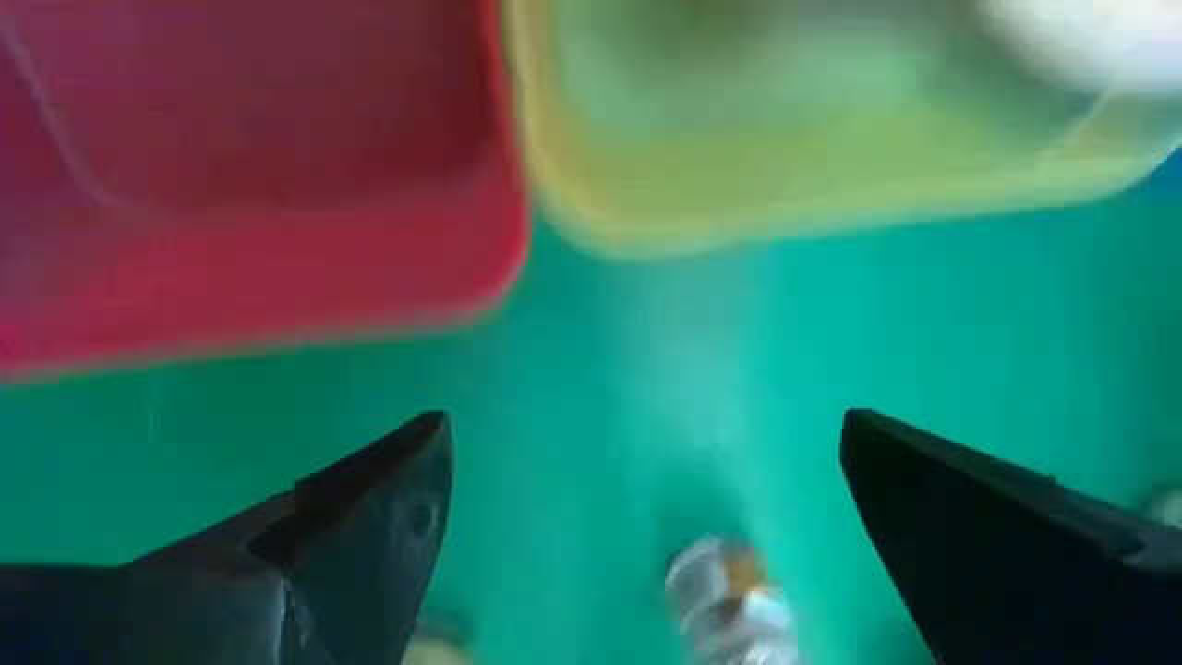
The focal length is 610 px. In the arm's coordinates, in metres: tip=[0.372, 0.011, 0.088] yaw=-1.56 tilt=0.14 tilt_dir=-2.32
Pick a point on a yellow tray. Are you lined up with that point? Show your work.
Yellow tray: pixel (852, 174)
Going straight down, the gripper lands at: (602, 273)
Offset right in the picture ~ 0.042 m
Offset up in the picture ~ 0.042 m
Picture right, in the arm's axes = (cos(yaw), sin(yaw)) = (cos(-1.56), sin(-1.56)) = (0.011, -1.000)
Picture up, in the arm's axes = (-sin(yaw), cos(yaw)) = (1.000, 0.011)
Move = offset right * picture right + offset up * picture up = 0.042 * (0.011, -1.000) + 0.042 * (1.000, 0.011) = (0.042, -0.042) m
Goal = tip + move = (0.372, 0.011) + (0.042, -0.042) = (0.414, -0.031) m
Distance to move = sqrt(0.042**2 + (-0.042)**2) = 0.059 m
Lined up (within 0.02 m)? 0.059 >= 0.02, so no
